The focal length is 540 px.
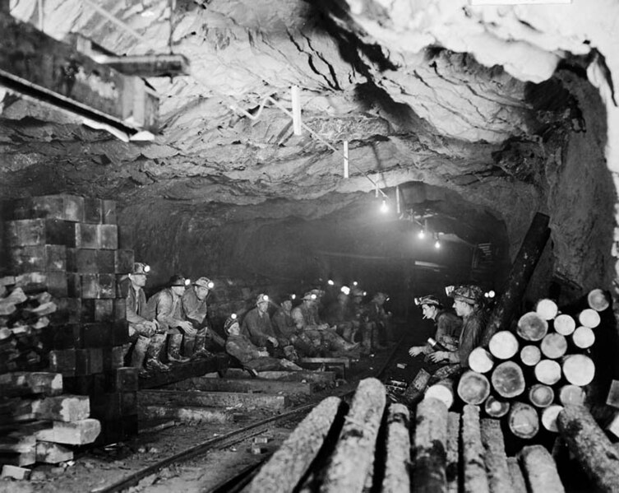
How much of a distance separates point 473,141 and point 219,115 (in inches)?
121

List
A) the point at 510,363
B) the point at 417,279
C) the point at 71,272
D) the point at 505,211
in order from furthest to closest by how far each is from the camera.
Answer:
the point at 417,279
the point at 505,211
the point at 71,272
the point at 510,363

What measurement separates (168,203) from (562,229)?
7240 millimetres

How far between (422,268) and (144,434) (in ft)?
49.8

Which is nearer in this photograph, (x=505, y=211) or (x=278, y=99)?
(x=278, y=99)

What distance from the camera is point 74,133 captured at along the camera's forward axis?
627cm

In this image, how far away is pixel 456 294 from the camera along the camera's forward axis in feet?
26.1

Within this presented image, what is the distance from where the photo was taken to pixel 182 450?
252 inches

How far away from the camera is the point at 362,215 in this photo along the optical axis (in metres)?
14.2

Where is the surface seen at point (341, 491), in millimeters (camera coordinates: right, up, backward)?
(193, -1477, -3258)

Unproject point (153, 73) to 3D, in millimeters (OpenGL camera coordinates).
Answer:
(-986, 1090, -3412)

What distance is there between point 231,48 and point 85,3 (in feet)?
4.38

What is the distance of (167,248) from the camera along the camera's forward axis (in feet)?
37.8

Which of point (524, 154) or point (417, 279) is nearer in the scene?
point (524, 154)

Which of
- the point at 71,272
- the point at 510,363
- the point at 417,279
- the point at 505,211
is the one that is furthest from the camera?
the point at 417,279

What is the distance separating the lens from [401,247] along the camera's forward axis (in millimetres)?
20156

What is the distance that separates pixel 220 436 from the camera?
22.8ft

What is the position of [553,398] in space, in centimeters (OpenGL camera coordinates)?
(229, -143, -507)

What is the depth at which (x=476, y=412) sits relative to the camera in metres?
5.06

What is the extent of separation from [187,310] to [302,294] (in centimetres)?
584

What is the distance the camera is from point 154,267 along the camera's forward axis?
11.2 metres

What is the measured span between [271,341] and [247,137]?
265 inches

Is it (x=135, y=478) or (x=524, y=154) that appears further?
(x=524, y=154)
